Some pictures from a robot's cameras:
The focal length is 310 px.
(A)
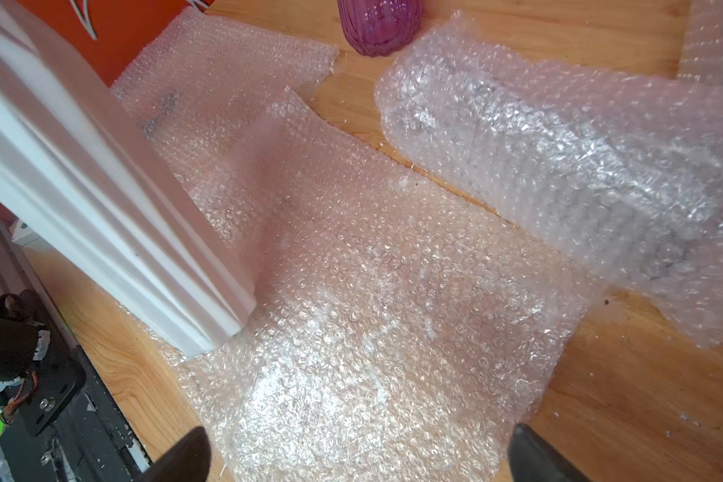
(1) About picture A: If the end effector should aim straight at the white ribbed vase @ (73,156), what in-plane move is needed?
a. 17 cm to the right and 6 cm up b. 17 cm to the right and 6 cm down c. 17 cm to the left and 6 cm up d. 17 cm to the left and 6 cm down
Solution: c
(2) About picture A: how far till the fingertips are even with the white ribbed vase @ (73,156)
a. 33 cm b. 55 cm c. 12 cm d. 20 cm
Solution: c
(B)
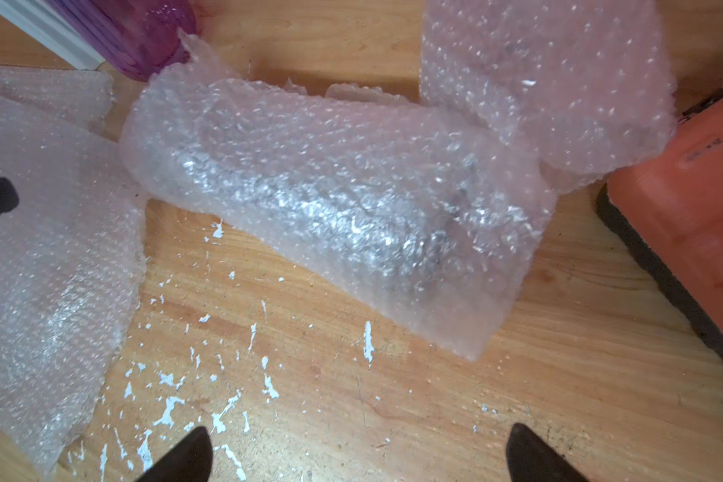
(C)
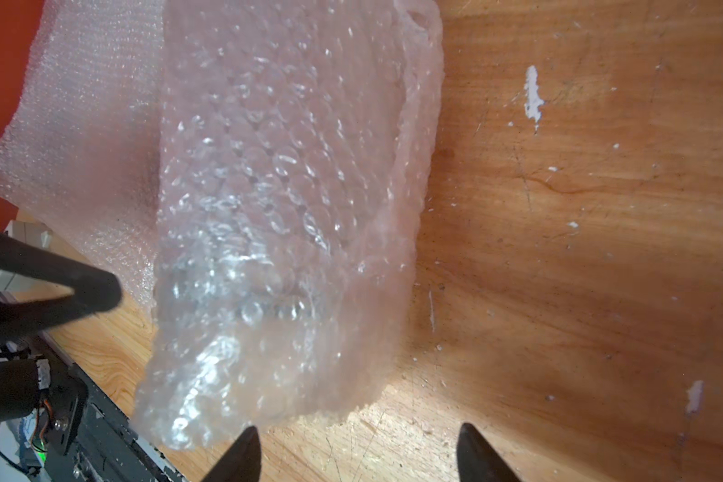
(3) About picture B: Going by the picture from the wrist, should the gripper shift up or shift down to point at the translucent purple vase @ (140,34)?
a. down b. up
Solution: b
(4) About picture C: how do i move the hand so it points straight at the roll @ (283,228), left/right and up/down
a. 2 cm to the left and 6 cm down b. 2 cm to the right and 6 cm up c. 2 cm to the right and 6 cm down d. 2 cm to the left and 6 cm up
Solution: d
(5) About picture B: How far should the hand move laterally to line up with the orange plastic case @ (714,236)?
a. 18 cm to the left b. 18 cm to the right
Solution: b
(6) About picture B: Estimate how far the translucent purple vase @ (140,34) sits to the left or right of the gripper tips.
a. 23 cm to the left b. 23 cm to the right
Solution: a
